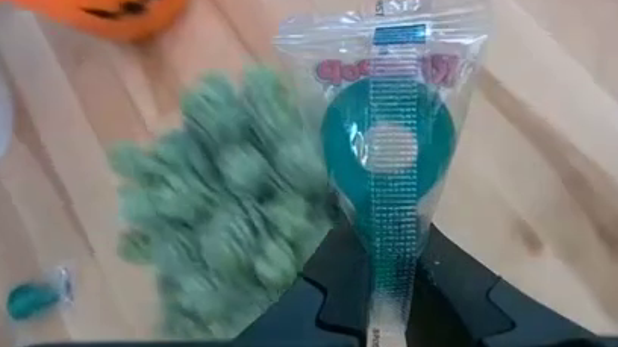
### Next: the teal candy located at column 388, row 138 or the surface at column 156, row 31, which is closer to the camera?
the teal candy located at column 388, row 138

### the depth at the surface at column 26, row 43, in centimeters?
45.6 cm

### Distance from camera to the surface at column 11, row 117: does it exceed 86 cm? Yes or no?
no

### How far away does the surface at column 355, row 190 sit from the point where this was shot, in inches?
3.5 in

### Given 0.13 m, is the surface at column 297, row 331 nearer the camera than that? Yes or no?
yes

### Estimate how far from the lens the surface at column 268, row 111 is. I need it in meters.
0.228 m

